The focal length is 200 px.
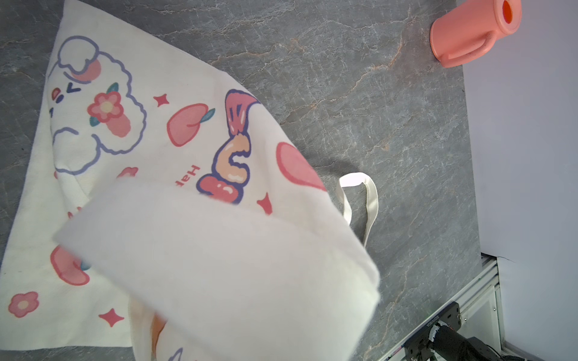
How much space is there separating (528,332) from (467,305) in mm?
243

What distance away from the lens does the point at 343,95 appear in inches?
14.75

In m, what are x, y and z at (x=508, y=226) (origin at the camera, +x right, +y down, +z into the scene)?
(0.594, 0.123, 0.551)

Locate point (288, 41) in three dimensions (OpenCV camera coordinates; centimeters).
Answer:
(-0.3, -20.8, 32.9)

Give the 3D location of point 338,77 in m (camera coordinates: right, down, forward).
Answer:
(0.088, -0.172, 0.370)

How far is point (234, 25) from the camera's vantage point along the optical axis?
295 mm

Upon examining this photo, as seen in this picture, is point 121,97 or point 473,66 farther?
point 473,66

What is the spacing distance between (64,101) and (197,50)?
0.155 metres

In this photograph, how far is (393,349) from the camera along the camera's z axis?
1.467ft

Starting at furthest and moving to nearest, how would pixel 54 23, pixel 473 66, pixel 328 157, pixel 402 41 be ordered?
pixel 473 66 > pixel 402 41 > pixel 328 157 > pixel 54 23

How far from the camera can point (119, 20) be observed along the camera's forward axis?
0.239m

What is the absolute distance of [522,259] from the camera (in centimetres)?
55.9

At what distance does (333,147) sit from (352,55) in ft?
0.551

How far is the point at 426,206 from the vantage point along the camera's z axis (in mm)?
481

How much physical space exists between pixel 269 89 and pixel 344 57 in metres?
0.162

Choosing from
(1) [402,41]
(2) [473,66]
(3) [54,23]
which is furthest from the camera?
(2) [473,66]

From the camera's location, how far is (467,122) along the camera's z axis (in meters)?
0.540

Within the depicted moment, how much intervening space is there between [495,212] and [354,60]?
56.7 cm

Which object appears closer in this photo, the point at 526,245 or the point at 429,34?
the point at 429,34

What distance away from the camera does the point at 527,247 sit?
0.539 metres

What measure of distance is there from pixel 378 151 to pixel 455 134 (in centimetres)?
27.3

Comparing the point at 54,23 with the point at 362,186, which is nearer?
the point at 54,23

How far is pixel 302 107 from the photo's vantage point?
34.3 centimetres
